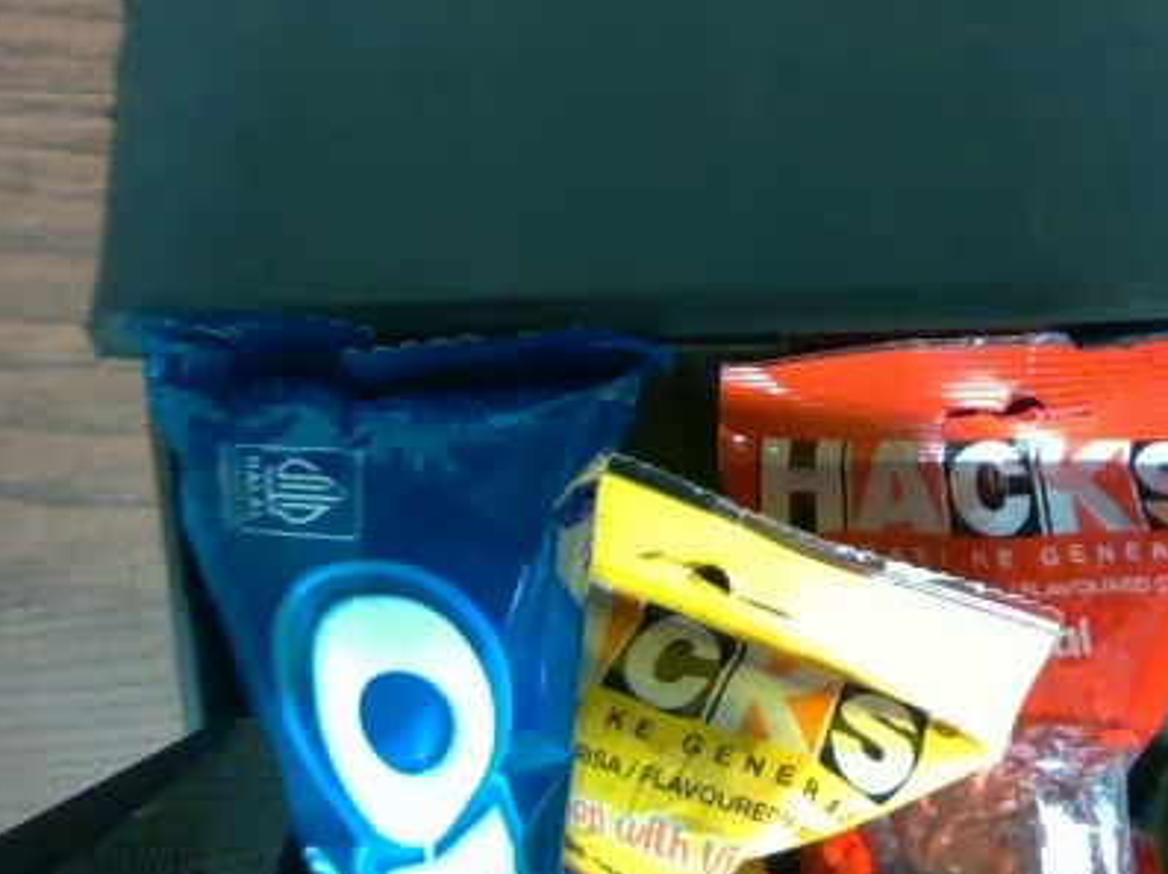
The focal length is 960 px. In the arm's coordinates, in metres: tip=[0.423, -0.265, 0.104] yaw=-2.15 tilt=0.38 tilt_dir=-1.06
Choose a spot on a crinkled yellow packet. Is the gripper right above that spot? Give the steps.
Crinkled yellow packet: at (807, 672)
Going straight down, the gripper lands at: (634, 592)
Error right in the picture ≈ 0.027 m
Error up in the picture ≈ -0.011 m
Picture right, in the arm's axes = (cos(yaw), sin(yaw)) = (cos(-2.15), sin(-2.15)) = (-0.547, -0.837)
Picture up, in the arm's axes = (-sin(yaw), cos(yaw)) = (0.837, -0.547)
Move = error right × picture right + error up × picture up = 0.027 × (-0.547, -0.837) + (-0.011) × (0.837, -0.547) = (-0.024, -0.017) m
New position = tip + move = (0.423, -0.265) + (-0.024, -0.017) = (0.399, -0.282) m
Distance to move = √((-0.024)² + (-0.017)²) = 0.029 m
Lined up (within 0.02 m)? 0.029 ≥ 0.02, so no
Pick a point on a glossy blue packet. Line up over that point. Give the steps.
Glossy blue packet: at (383, 492)
Going straight down, the gripper lands at: (634, 592)
Error right in the picture ≈ -0.033 m
Error up in the picture ≈ 0.026 m
Picture right, in the arm's axes = (cos(yaw), sin(yaw)) = (cos(-2.15), sin(-2.15)) = (-0.547, -0.837)
Picture up, in the arm's axes = (-sin(yaw), cos(yaw)) = (0.837, -0.547)
Move = error right × picture right + error up × picture up = -0.033 × (-0.547, -0.837) + 0.026 × (0.837, -0.547) = (0.040, 0.013) m
New position = tip + move = (0.423, -0.265) + (0.040, 0.013) = (0.463, -0.252) m
Distance to move = √(0.040² + 0.013²) = 0.042 m
Lined up before moving (within 0.02 m)? 0.042 ≥ 0.02, so no
